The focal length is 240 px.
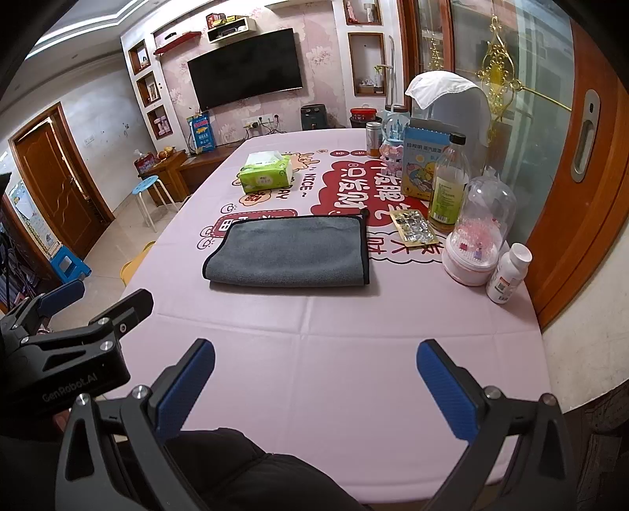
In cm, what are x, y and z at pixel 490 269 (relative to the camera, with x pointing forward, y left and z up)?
(32.0, -28.6, 0.2)

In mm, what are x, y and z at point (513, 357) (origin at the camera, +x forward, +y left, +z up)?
(259, -304, -134)

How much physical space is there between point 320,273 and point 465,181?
0.314 m

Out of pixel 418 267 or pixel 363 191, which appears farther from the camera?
pixel 363 191

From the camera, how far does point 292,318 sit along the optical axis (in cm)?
36.3

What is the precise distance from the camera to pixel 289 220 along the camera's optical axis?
1.679 ft

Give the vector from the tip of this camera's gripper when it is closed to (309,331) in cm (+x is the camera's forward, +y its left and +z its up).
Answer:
(21.6, 1.0, -5.3)

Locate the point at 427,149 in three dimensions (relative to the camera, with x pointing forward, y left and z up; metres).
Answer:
(0.428, -0.238, 0.258)

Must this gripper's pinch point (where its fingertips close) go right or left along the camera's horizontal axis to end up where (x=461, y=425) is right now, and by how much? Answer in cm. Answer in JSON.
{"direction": "right", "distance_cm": 5.2}

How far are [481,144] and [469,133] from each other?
5.1cm

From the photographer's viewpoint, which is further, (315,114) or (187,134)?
(187,134)

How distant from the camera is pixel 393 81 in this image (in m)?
1.468

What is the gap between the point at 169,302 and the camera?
1.360 feet

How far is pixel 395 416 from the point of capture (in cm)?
24.9

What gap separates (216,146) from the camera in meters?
2.268

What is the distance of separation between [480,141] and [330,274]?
58.0cm

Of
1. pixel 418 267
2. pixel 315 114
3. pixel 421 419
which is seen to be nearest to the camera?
pixel 421 419

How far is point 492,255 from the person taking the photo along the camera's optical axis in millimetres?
327

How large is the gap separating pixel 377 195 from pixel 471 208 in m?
0.281

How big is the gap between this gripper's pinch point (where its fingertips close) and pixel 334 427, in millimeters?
200

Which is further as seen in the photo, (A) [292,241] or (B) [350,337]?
(A) [292,241]

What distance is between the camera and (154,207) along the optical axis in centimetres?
236.1

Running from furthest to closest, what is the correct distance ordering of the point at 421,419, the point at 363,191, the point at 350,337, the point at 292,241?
the point at 363,191 > the point at 292,241 > the point at 350,337 > the point at 421,419

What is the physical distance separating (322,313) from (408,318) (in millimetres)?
131

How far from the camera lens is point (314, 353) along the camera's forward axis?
32.2 centimetres

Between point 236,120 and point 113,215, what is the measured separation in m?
2.293

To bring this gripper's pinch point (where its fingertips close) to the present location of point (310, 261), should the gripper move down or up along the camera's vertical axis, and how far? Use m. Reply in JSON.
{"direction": "up", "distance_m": 0.052}
